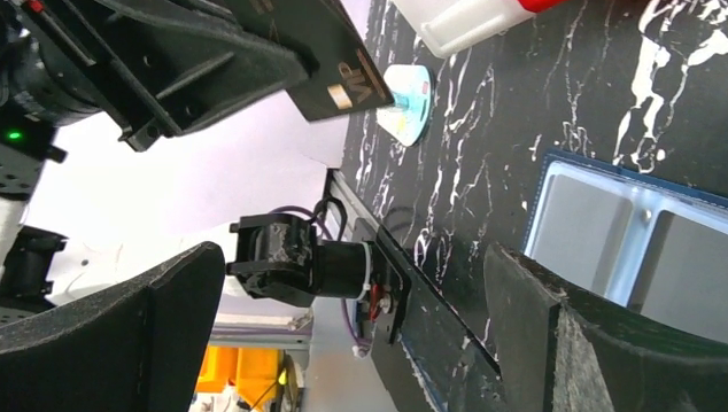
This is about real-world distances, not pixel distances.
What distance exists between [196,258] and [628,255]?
0.556 ft

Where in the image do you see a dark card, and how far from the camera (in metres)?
(294, 20), 0.206 metres

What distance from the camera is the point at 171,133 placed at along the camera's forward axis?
0.838 feet

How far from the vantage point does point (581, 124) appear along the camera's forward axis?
0.254 metres

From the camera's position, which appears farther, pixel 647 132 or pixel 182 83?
pixel 182 83

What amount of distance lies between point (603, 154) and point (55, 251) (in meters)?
0.495

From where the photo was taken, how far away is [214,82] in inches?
9.40

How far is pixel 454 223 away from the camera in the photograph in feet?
1.257

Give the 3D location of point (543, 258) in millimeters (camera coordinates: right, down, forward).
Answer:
(93, 27, 256)

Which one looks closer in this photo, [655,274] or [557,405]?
[557,405]

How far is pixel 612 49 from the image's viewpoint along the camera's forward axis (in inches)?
9.39

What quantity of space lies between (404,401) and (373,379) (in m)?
0.092

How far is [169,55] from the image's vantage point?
23.5 centimetres

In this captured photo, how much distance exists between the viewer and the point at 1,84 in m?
0.289

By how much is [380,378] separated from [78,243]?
33.3cm

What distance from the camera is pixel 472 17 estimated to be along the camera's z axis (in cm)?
30.7

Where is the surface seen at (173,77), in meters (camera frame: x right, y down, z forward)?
(-0.091, -0.062, 0.240)

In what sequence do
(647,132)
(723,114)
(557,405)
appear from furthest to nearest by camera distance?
1. (647,132)
2. (723,114)
3. (557,405)
